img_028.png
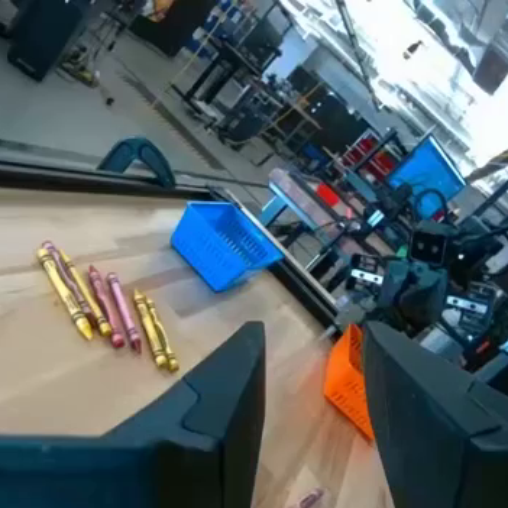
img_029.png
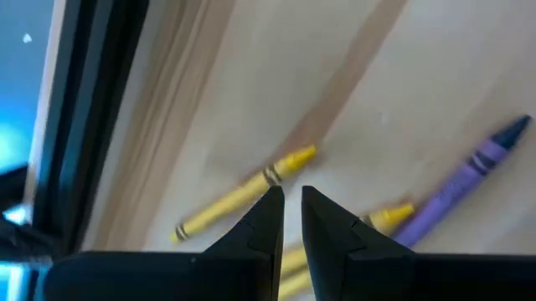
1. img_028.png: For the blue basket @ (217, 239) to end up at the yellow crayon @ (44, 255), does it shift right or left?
left
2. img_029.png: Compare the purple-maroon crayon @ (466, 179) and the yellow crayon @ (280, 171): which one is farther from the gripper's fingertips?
purple-maroon crayon
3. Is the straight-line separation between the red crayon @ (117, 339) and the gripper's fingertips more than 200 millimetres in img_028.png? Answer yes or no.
Yes
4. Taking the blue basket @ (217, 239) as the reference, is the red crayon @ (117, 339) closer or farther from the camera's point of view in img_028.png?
closer
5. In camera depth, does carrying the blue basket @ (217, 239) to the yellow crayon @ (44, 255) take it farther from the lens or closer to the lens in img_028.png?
closer
